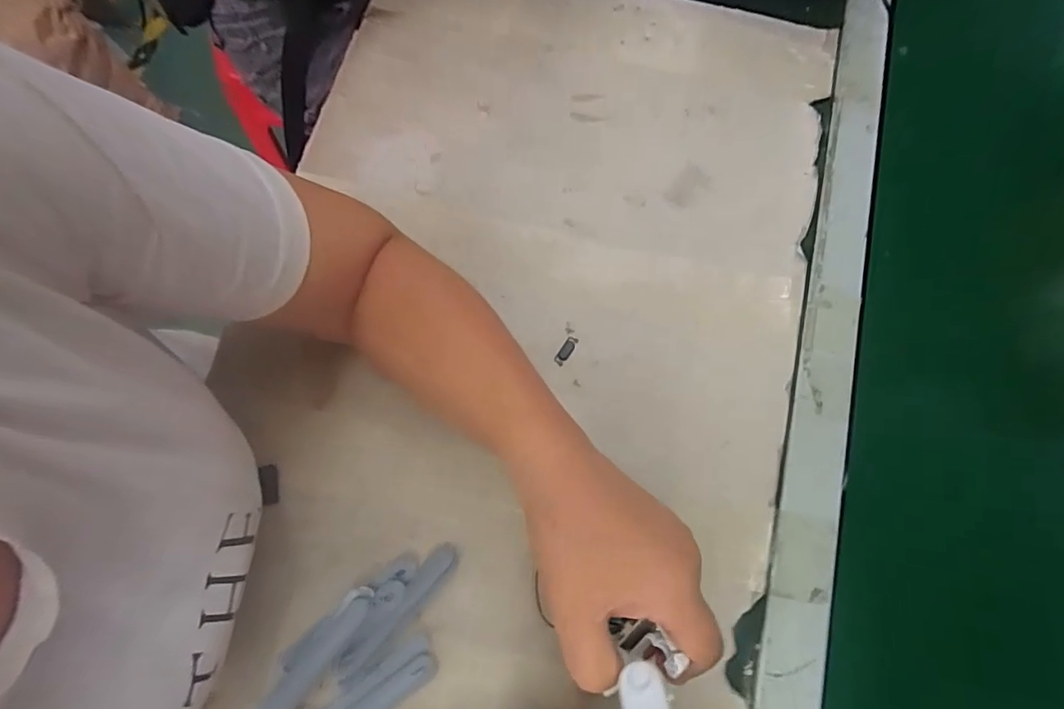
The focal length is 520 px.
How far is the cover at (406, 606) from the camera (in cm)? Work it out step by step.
Opposite edges: (456, 546), (338, 675)
Actual size ~ 10.9 cm
Size in the image = sqrt((456 - 338)**2 + (675 - 546)**2) = 175 px
Distance = focal length * actual size / size in the image = 520 * 10.9 / 175 = 32.4 cm
